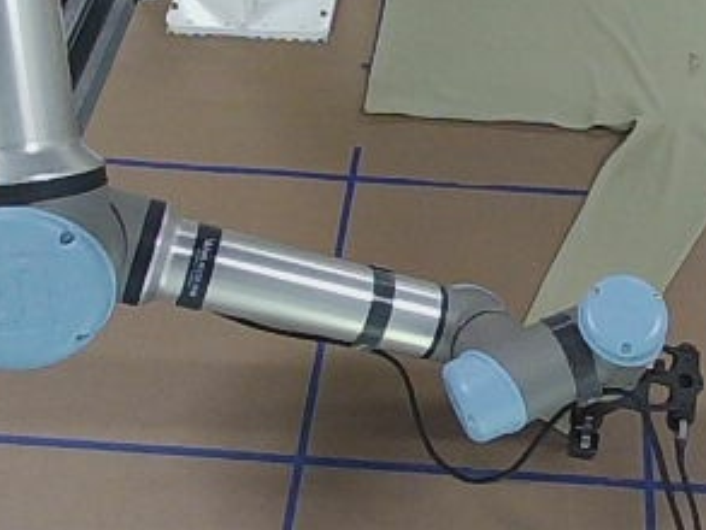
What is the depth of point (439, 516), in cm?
98.2
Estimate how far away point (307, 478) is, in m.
1.007
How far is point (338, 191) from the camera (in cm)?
123.8
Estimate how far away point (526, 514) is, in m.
0.987
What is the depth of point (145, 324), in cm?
111.9
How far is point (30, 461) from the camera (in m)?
1.018
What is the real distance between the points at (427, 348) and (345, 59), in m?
0.672
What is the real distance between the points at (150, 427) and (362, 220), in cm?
37.3
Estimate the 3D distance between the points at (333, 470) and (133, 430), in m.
0.242
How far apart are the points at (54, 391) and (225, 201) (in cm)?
32.4
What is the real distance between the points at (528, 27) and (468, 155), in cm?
27.8
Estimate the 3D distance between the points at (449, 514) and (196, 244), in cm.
43.2
